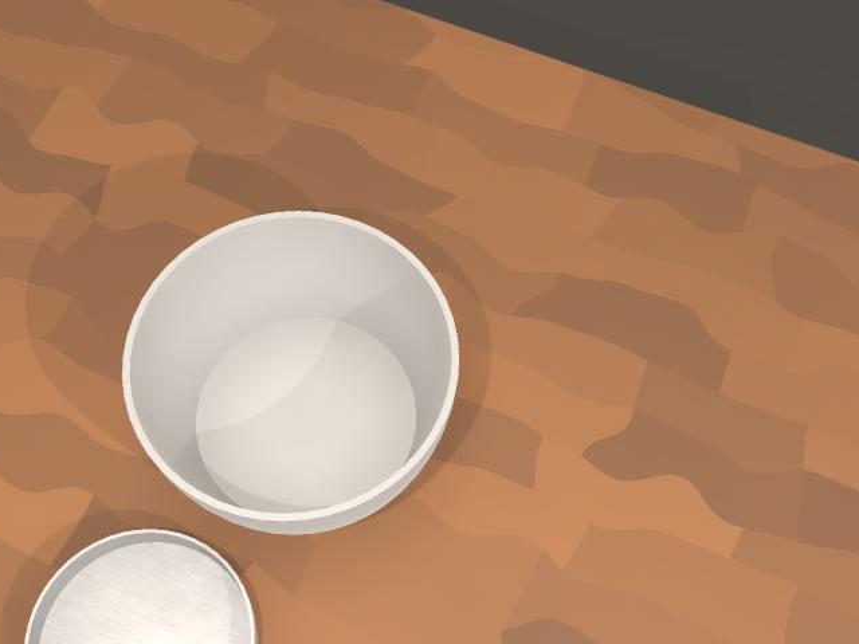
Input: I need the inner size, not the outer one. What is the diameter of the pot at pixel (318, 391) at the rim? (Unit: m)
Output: 0.15
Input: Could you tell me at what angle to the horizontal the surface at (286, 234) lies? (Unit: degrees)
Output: 84
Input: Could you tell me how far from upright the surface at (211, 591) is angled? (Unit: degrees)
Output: 90
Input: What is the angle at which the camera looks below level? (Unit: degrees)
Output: 65
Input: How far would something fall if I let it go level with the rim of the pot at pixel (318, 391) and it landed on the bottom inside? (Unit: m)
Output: 0.08
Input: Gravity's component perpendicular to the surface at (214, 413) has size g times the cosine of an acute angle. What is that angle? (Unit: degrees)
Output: 0
